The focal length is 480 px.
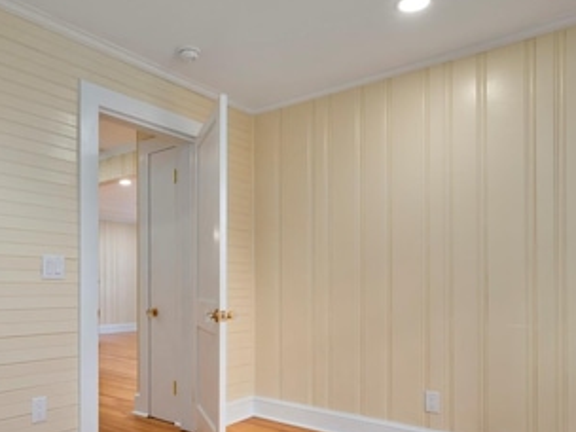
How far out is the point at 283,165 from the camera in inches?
155

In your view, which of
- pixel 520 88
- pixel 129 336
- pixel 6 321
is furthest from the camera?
pixel 129 336

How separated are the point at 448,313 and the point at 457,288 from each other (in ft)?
0.54

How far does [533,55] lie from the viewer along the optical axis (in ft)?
10.1

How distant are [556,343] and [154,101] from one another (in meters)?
2.78

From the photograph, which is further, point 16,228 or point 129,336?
point 129,336

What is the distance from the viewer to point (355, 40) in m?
3.06

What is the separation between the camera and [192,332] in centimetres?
337

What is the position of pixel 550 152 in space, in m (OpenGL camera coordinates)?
(1.39, 0.31, -2.93)

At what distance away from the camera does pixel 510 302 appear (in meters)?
2.93

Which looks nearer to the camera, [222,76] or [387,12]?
[387,12]

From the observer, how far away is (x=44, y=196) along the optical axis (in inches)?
94.6

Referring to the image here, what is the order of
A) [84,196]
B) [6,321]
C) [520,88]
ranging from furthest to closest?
[520,88], [84,196], [6,321]

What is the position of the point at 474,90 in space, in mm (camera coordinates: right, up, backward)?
(1075, 714, -3206)

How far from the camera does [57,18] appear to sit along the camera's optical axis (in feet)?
8.39

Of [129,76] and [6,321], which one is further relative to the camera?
[129,76]

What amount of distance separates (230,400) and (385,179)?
2011mm

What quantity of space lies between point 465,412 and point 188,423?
1.90 m

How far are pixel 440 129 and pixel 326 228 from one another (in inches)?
38.3

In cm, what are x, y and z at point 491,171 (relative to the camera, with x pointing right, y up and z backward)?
(116, 22, -308)

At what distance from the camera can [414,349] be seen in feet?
10.4

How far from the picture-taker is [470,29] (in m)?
3.01

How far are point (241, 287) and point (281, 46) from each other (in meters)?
1.80
